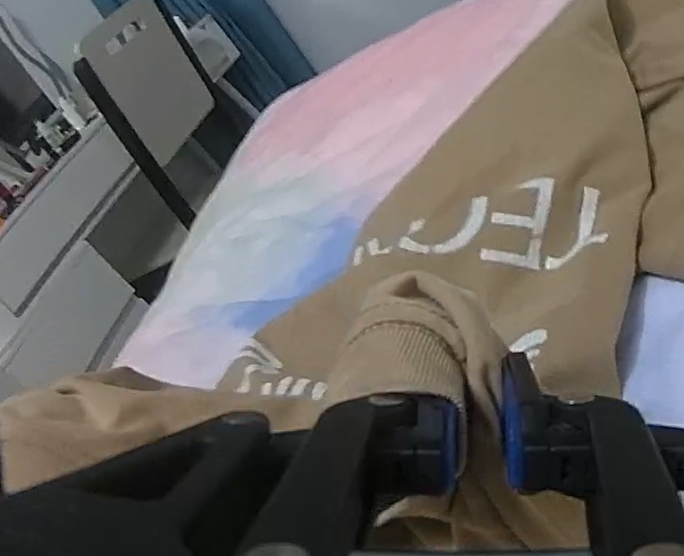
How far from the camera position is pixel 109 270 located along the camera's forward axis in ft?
4.639

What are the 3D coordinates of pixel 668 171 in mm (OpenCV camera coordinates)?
(157, -51, 291)

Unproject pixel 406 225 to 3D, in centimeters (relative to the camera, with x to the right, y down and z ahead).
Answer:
(3.4, -2.8, 35.1)

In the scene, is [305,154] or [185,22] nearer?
[305,154]

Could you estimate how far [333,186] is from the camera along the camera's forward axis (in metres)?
0.546

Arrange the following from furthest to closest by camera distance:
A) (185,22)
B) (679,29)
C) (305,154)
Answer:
(185,22), (305,154), (679,29)

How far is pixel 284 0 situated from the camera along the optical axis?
1907mm

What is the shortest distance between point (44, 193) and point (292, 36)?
3.274 ft

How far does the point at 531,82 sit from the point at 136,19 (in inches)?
52.50

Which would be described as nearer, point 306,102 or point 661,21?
point 661,21

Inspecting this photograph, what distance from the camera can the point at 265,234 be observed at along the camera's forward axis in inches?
22.28

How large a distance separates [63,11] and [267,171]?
1.645 meters

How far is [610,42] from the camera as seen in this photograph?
1.172ft

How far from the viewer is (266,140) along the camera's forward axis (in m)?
0.735

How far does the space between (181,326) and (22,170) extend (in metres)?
1.304

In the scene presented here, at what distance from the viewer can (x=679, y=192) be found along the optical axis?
0.900 ft

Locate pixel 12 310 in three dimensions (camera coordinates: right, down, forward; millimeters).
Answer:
(-668, 77, 1218)

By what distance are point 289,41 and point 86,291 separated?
1.037 meters

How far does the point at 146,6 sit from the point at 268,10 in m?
0.527

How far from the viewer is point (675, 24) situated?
0.353 meters

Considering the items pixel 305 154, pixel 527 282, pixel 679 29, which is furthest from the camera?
pixel 305 154

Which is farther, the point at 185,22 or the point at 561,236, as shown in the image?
the point at 185,22

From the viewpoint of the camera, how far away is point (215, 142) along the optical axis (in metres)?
2.137
